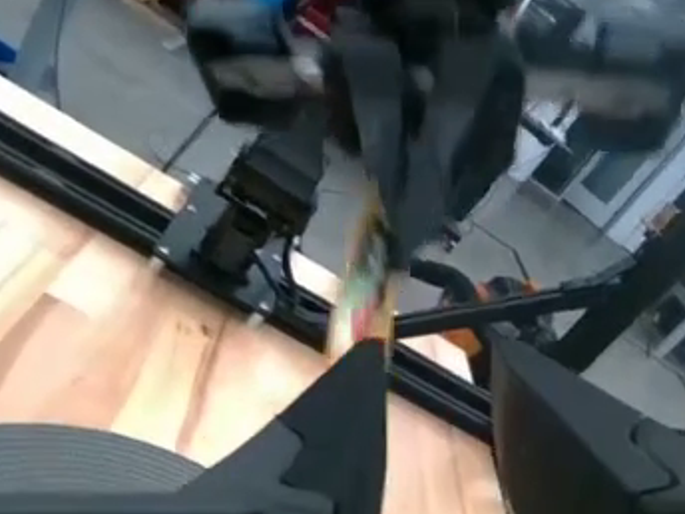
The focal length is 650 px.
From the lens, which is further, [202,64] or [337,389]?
[202,64]

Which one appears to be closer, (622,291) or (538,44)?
(538,44)

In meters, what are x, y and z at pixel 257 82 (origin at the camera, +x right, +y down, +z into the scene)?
(-0.033, -0.068, 0.255)

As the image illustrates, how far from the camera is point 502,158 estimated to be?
0.796ft

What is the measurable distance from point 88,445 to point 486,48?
0.35 metres

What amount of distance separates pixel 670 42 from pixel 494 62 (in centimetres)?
5.8

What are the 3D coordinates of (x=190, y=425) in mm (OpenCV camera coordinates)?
(-113, 126, 488)

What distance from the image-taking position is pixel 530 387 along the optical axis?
0.272 ft

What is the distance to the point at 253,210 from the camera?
0.61 metres

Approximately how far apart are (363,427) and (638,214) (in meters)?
5.01

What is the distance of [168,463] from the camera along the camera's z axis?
0.45 metres

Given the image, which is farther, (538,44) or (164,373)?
(164,373)

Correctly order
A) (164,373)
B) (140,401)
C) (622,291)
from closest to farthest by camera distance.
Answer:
(140,401), (164,373), (622,291)

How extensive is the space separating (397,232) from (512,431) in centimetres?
11.8

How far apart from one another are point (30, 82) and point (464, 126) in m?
2.17

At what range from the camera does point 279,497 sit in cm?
5.9

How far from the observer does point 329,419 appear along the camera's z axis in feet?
0.24

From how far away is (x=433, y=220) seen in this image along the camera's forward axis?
21.1 centimetres

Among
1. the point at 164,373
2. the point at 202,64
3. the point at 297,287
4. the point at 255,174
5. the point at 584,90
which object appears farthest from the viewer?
the point at 297,287

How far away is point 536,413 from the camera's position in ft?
0.26

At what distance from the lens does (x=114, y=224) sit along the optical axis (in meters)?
0.62

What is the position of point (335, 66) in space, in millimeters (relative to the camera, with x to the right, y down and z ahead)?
(-2, -67, 227)

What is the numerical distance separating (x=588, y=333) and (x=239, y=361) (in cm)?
35.6
